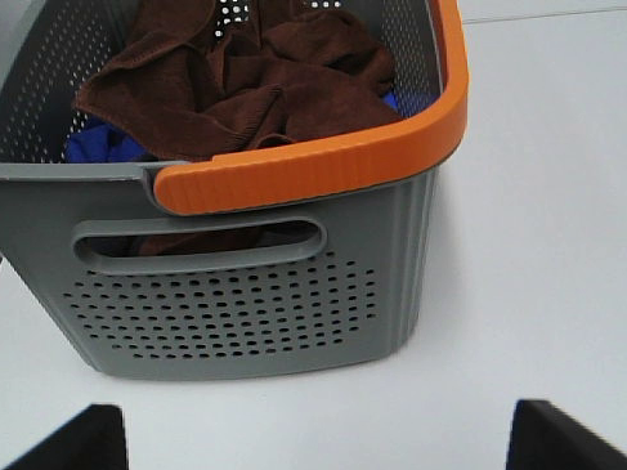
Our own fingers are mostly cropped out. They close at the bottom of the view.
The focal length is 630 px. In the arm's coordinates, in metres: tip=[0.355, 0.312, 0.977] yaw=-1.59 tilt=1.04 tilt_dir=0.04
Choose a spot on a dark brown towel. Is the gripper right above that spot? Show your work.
Dark brown towel: at (296, 74)
Going straight down, the gripper lands: below the picture
Gap right in the picture ~ -0.025 m
Gap up in the picture ~ 0.369 m
Picture right, in the arm's axes = (cos(yaw), sin(yaw)) = (cos(-1.59), sin(-1.59)) = (-0.019, -1.000)
Picture up, in the arm's axes = (-sin(yaw), cos(yaw)) = (1.000, -0.019)
Move = gap right * picture right + gap up * picture up = -0.025 * (-0.019, -1.000) + 0.369 * (1.000, -0.019) = (0.369, 0.018) m
New position = tip + move = (0.355, 0.312) + (0.369, 0.018) = (0.724, 0.330) m
Distance to move = sqrt(0.369**2 + 0.018**2) = 0.369 m
Lined up (within 0.02 m)? 0.369 >= 0.02, so no
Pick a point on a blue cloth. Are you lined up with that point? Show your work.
Blue cloth: at (102, 142)
Going straight down, the gripper lands: below the picture
Gap right in the picture ~ -0.165 m
Gap up in the picture ~ 0.313 m
Picture right, in the arm's axes = (cos(yaw), sin(yaw)) = (cos(-1.59), sin(-1.59)) = (-0.019, -1.000)
Picture up, in the arm's axes = (-sin(yaw), cos(yaw)) = (1.000, -0.019)
Move = gap right * picture right + gap up * picture up = -0.165 * (-0.019, -1.000) + 0.313 * (1.000, -0.019) = (0.316, 0.159) m
New position = tip + move = (0.355, 0.312) + (0.316, 0.159) = (0.671, 0.471) m
Distance to move = sqrt(0.316**2 + 0.159**2) = 0.354 m
Lined up (within 0.02 m)? 0.354 >= 0.02, so no
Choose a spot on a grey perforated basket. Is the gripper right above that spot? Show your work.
Grey perforated basket: at (327, 299)
Going straight down, the gripper lands: below the picture
Gap right in the picture ~ -0.004 m
Gap up in the picture ~ 0.161 m
Picture right, in the arm's axes = (cos(yaw), sin(yaw)) = (cos(-1.59), sin(-1.59)) = (-0.019, -1.000)
Picture up, in the arm's axes = (-sin(yaw), cos(yaw)) = (1.000, -0.019)
Move = gap right * picture right + gap up * picture up = -0.004 * (-0.019, -1.000) + 0.161 * (1.000, -0.019) = (0.161, 0.001) m
New position = tip + move = (0.355, 0.312) + (0.161, 0.001) = (0.516, 0.313) m
Distance to move = sqrt(0.161**2 + 0.001**2) = 0.161 m
Lined up (within 0.02 m)? 0.161 >= 0.02, so no
